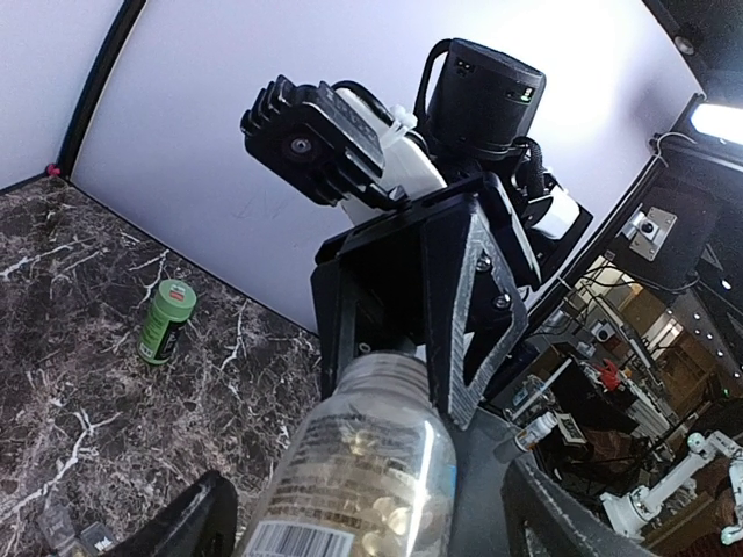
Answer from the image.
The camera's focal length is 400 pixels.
Passing an item from the spot of the lid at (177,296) to the spot of the bottle at (362,486), which image direction does it move: right or left?
right

Suppose one were moved onto the camera's line of sight to the other, both keeping their distances. Which of the bottle at (362,486) or the lid would be blocked?
the lid

If you stood behind the lens, would the lid be on your right compared to the bottle at (362,486)?
no

